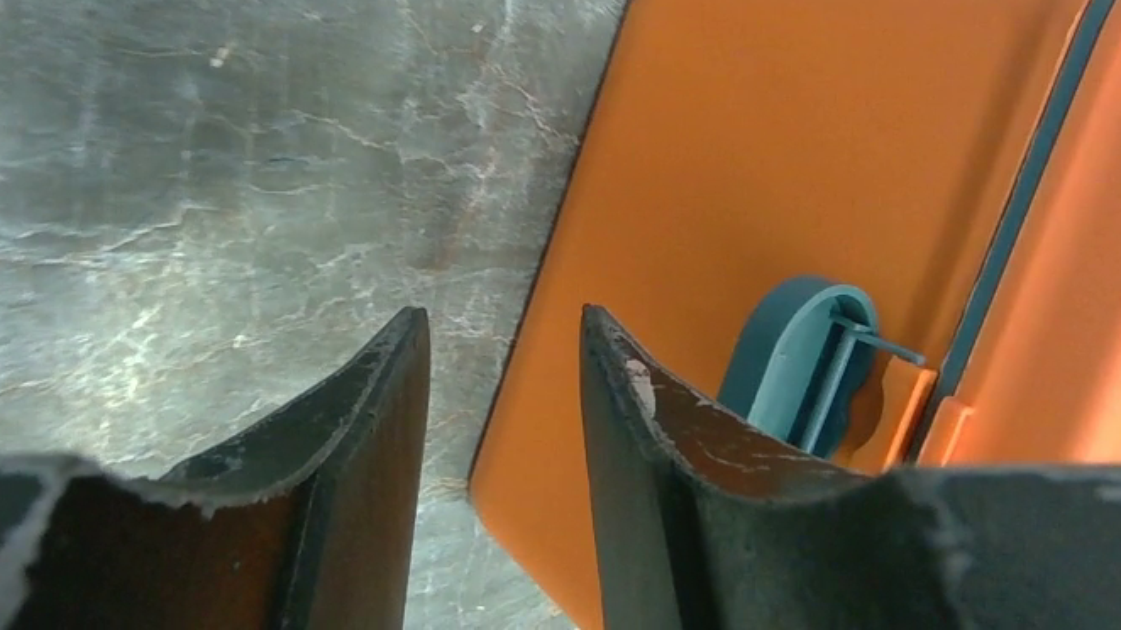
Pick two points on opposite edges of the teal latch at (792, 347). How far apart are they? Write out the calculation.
Physical span ≈ 2.8 cm
Edges: (755, 310), (848, 404)
Apparent span = √((848 − 755)² + (404 − 310)²) = 132 px
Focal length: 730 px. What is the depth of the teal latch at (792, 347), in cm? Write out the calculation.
Depth = focal length × physical span ÷ apparent span = 730 × 2.8 ÷ 132 = 15.5 cm
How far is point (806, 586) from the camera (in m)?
0.043
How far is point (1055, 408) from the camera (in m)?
0.136
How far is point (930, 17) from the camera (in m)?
0.162
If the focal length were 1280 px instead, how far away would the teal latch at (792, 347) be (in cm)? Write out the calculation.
Depth = focal length × physical span ÷ apparent span = 1280 × 2.8 ÷ 132 = 27.2 cm
